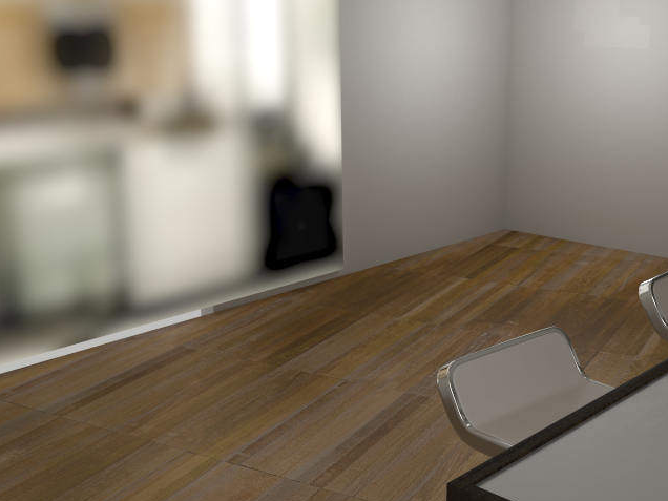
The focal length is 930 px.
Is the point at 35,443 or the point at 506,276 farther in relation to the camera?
the point at 506,276

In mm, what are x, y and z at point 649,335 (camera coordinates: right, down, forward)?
(1549, 418, 4558)

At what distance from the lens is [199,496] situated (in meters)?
3.10

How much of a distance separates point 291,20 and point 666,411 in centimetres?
433

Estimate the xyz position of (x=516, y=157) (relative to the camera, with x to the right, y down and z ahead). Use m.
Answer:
(1.31, -0.67, 6.66)

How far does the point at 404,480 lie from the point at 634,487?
95.0 inches

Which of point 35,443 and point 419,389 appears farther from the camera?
point 419,389

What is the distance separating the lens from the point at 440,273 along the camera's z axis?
18.7ft

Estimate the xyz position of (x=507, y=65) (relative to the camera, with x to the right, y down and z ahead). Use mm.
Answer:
(1223, -1300, 6542)

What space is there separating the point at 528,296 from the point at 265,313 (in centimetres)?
148

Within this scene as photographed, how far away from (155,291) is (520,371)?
301 cm

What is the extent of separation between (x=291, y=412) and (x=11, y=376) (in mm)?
1345

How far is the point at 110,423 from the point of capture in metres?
3.67

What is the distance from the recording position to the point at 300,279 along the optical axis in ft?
17.8

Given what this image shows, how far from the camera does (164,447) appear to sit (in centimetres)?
346

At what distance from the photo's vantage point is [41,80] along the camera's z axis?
161 inches

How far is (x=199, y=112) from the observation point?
472 cm

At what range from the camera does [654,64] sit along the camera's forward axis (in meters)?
5.80

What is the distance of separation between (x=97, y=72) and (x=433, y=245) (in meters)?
2.77

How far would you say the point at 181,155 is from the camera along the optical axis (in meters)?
4.69

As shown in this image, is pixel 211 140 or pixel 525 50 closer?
pixel 211 140

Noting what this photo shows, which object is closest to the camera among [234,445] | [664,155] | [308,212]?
[234,445]

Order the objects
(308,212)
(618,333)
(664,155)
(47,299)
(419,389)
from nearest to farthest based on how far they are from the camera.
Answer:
(419,389), (47,299), (618,333), (308,212), (664,155)
